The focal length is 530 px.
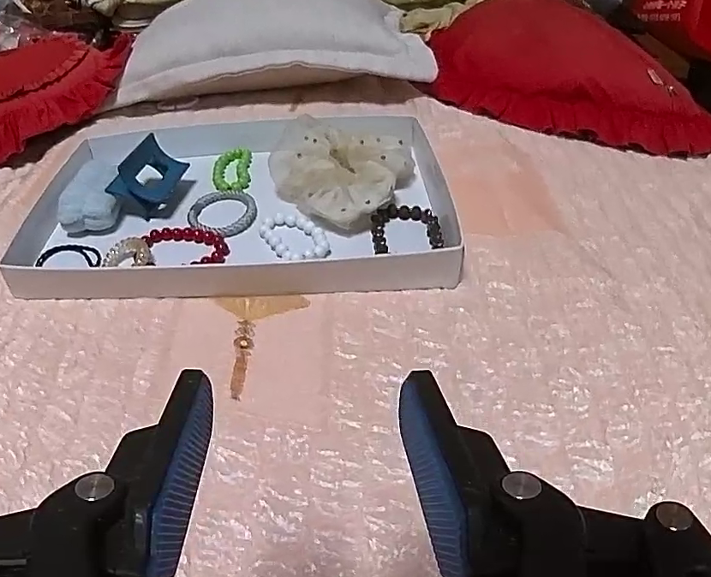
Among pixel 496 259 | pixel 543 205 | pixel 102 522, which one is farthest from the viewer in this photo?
pixel 543 205

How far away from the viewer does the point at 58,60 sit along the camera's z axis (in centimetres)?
53.9

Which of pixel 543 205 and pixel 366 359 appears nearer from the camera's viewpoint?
pixel 366 359

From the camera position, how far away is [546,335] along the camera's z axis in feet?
1.072

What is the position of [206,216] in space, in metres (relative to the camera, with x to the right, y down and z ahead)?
(-0.122, -0.059, 0.419)

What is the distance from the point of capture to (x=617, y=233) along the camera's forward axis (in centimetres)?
40.6

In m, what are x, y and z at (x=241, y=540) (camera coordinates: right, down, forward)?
(-0.052, 0.122, 0.230)

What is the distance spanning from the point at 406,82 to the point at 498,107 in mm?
127

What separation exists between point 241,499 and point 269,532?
2.3 centimetres

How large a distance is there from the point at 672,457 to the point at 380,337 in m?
0.196

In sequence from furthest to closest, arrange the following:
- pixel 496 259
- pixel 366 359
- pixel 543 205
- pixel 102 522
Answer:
pixel 543 205 > pixel 496 259 > pixel 366 359 > pixel 102 522

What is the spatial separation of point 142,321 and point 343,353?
0.449ft

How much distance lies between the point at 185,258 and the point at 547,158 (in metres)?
0.357

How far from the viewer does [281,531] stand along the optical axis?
0.234 metres

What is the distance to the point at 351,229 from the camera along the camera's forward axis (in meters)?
0.406

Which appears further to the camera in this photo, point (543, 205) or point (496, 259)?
point (543, 205)

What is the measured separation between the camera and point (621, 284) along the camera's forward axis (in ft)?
1.181

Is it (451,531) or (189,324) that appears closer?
(451,531)

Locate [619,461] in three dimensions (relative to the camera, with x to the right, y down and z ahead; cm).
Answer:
(14.7, 9.7, 25.6)

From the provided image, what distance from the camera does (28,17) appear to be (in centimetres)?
83.2

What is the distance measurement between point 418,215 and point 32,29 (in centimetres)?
92.9

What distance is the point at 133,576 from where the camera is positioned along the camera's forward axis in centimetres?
6.0

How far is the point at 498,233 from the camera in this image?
40.3 cm
